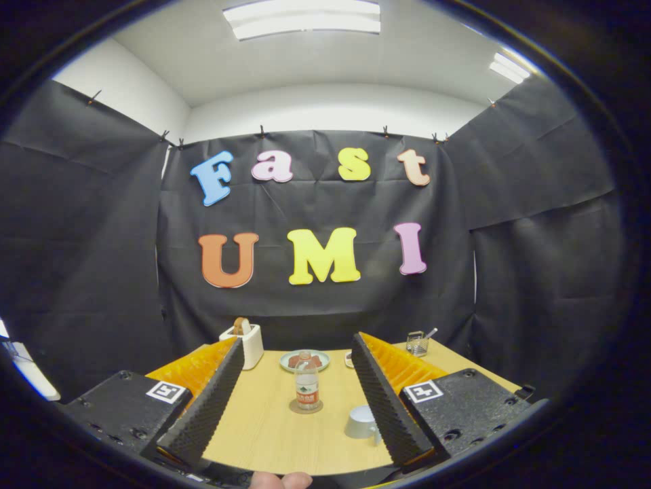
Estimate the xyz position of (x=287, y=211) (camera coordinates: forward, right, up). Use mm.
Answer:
(1103, -191, 195)

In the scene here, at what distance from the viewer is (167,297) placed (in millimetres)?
916

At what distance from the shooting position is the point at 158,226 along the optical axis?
3.100ft

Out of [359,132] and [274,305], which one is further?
[359,132]

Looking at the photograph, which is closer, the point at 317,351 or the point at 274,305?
the point at 317,351

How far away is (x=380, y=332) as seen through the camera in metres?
1.017

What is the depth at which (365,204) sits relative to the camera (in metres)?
1.156

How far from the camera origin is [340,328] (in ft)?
3.285

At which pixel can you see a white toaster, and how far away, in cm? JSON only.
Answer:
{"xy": [249, 343], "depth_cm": 71.1}

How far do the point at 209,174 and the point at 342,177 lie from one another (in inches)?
30.32

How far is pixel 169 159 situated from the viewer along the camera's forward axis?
1.027 metres

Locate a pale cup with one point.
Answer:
(362, 422)

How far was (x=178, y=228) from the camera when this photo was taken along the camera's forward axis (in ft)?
3.205

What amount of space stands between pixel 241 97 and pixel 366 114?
1.317m

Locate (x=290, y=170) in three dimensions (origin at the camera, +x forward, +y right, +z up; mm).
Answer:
(1148, -186, 473)

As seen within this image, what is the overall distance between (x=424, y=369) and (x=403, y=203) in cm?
117.9

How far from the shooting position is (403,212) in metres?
1.139

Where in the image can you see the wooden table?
[270,435]

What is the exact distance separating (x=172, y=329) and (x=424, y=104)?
9.981ft

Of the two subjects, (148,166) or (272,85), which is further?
(272,85)

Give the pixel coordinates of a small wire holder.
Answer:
(417, 343)
